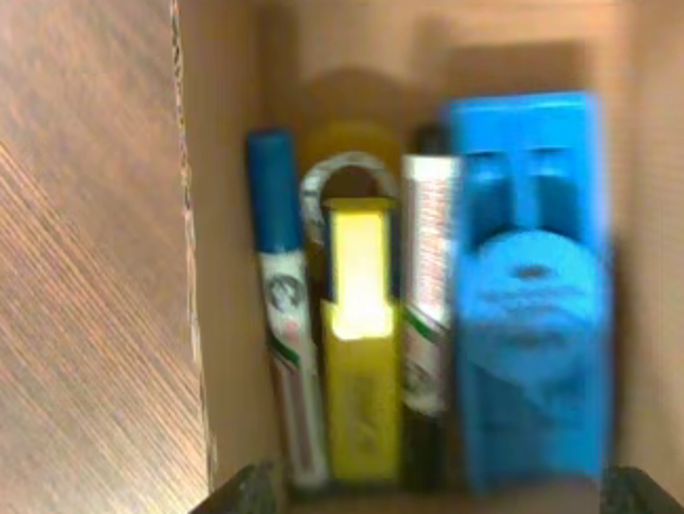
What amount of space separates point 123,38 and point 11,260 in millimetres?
92

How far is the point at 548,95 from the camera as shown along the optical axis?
0.759 feet

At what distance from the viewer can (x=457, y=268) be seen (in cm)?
23.8

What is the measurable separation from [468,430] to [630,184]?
112 mm

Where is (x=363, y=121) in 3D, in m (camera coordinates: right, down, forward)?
(0.009, -0.050, 0.254)

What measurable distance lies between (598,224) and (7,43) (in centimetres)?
22.1

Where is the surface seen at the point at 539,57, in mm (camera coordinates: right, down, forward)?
(74, -75, 247)

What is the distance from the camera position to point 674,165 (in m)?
0.216

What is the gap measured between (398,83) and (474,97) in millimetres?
29

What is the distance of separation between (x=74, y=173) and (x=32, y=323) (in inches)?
2.34

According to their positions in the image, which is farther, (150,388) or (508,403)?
(150,388)

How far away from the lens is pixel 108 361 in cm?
27.8

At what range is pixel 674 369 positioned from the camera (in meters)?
0.220

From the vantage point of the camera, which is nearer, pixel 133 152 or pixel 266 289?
pixel 266 289

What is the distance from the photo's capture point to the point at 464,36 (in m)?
0.247

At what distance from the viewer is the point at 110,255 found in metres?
0.271

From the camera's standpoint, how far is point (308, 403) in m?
0.248

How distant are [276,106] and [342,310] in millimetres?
79

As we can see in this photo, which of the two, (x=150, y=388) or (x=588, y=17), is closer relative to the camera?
(x=588, y=17)

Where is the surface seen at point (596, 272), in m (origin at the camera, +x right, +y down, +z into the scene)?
(0.090, 0.006, 0.231)

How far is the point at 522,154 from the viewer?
23.5 cm
